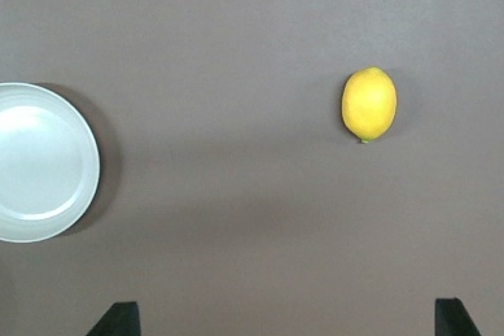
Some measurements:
To fit around the lemon near [368, 99], the fingers should spread 61 mm.
